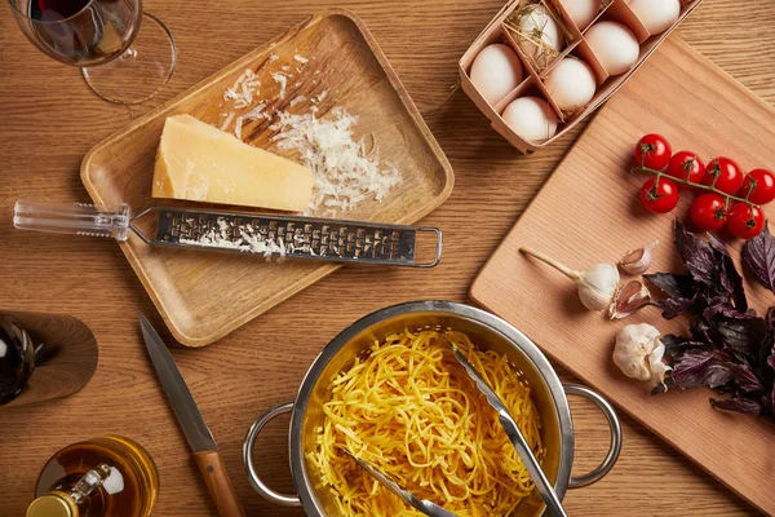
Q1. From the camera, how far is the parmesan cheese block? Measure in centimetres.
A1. about 103.2 centimeters

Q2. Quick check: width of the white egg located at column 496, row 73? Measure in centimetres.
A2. about 4.4 centimeters

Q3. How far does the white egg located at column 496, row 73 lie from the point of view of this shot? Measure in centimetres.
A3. about 99.5 centimeters

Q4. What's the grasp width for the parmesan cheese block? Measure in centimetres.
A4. about 5.9 centimeters

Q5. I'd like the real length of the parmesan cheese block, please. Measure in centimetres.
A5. about 13.9 centimeters

